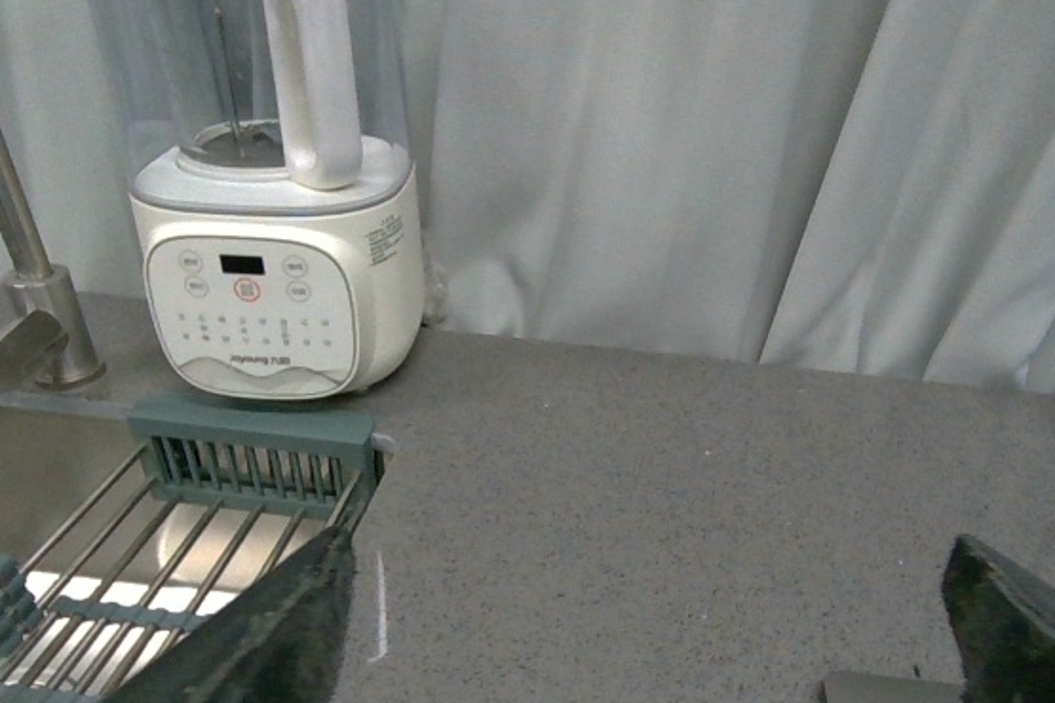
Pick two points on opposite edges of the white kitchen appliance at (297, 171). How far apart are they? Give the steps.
Real span ~ 20.9 cm
Opposite edges: (131, 199), (406, 153)
Apparent span = sqrt((406 - 131)**2 + (199 - 153)**2) = 279 px
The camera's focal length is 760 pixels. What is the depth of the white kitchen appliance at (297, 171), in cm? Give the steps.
Distance from the camera = focal length * real span / apparent span = 760 * 20.9 / 279 = 56.9 cm
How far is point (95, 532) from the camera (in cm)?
57.9
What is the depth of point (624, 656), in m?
0.437
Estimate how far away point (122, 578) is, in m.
0.555
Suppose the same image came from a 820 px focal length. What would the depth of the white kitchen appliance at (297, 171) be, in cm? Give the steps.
Distance from the camera = focal length * real span / apparent span = 820 * 20.9 / 279 = 61.4 cm
